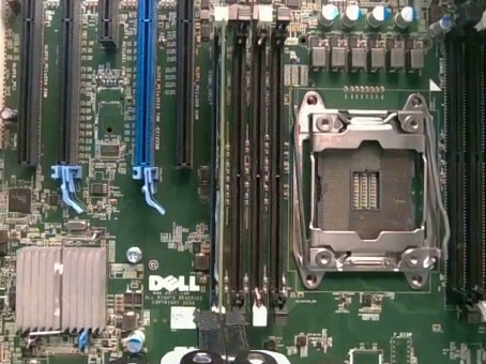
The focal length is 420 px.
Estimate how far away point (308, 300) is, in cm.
22.2
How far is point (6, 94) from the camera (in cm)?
22.6
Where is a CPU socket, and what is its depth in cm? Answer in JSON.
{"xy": [366, 197], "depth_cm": 22.2}
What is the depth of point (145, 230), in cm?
22.4
